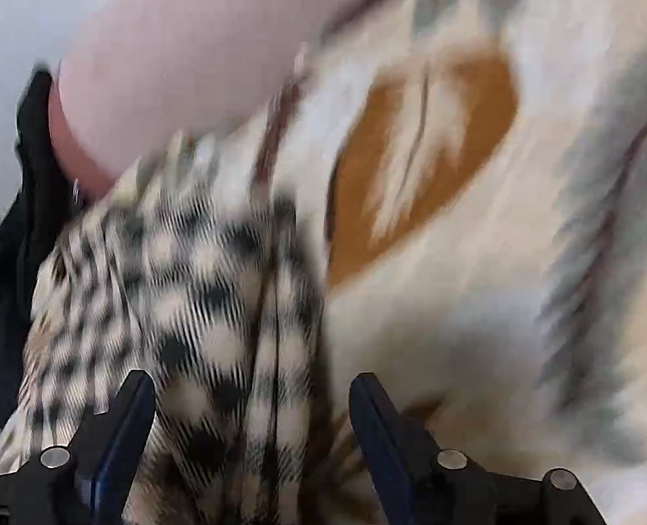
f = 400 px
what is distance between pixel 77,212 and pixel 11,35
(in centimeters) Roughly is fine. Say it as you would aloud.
Thirty-nine centimetres
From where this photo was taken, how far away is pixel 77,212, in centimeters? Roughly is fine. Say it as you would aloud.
Forty-nine centimetres
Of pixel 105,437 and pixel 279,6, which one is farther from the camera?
Pixel 279,6
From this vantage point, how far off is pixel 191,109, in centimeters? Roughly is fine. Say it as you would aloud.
Thirty-six centimetres
